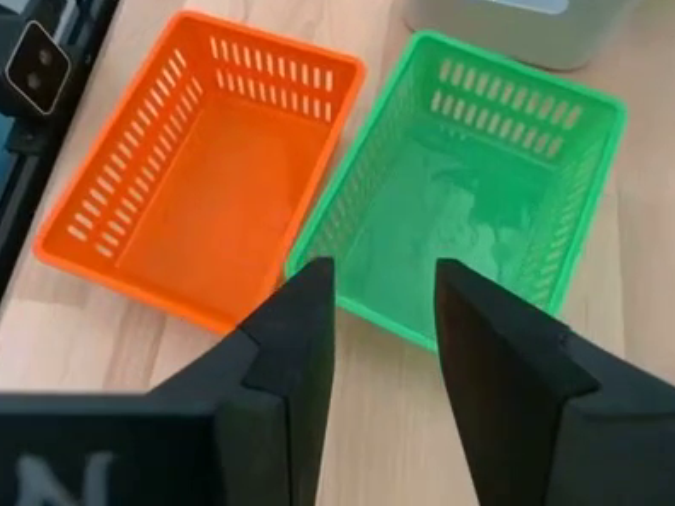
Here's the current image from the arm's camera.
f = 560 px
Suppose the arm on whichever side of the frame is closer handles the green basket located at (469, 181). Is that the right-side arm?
Yes
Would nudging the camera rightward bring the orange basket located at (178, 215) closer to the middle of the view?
No
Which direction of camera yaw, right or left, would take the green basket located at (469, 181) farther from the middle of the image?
Left
